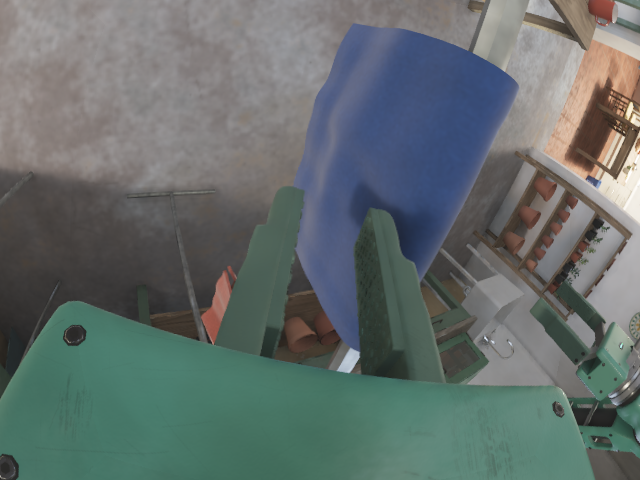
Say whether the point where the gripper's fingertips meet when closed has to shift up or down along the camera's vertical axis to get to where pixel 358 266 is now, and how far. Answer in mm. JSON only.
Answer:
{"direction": "down", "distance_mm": 26}

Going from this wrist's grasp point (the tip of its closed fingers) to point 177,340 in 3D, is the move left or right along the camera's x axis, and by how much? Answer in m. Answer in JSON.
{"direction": "left", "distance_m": 0.028}

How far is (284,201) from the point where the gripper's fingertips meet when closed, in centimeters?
3.7

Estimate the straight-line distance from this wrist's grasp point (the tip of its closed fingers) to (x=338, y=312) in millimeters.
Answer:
71

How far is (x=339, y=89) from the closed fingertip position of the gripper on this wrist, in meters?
0.070

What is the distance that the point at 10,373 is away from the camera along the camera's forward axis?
1118mm

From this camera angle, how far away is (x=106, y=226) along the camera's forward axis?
1.329 meters

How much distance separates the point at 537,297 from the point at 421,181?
11.571 feet

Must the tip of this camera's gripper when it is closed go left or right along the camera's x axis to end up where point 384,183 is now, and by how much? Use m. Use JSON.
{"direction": "right", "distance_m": 0.025}

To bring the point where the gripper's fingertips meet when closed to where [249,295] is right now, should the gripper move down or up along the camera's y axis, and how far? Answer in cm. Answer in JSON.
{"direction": "down", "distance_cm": 2.9}

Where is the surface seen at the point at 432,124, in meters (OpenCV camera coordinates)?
(0.045, -0.046, 0.116)

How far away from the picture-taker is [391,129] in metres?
0.133

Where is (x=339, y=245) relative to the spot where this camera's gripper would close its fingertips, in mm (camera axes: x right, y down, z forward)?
(6, 19, 34)

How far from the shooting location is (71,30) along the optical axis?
74.7 cm

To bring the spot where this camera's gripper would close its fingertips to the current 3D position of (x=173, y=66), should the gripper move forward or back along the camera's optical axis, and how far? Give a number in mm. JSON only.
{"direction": "forward", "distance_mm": 912}

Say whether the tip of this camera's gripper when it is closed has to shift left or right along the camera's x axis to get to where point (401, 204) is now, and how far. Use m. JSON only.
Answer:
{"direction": "right", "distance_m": 0.031}

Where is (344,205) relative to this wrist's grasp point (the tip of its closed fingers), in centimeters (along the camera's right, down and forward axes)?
(0.8, -0.2, 2.6)

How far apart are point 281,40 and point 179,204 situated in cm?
91.3

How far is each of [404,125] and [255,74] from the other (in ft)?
4.403

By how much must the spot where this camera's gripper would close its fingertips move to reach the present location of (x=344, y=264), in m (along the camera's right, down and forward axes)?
(0.009, 0.030, 0.032)
